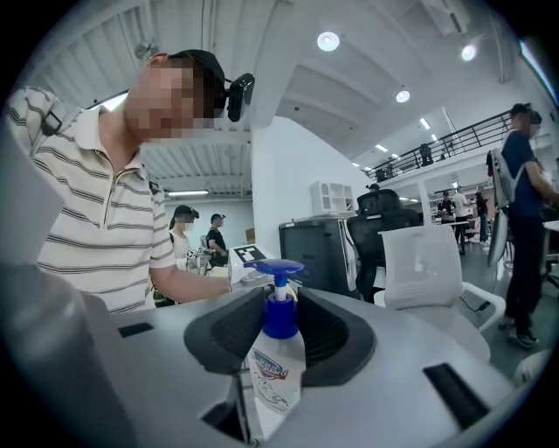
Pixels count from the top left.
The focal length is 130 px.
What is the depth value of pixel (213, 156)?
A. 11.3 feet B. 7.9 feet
B

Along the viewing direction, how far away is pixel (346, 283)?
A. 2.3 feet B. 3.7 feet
B

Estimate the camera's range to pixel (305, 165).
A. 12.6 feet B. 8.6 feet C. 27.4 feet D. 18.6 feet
B

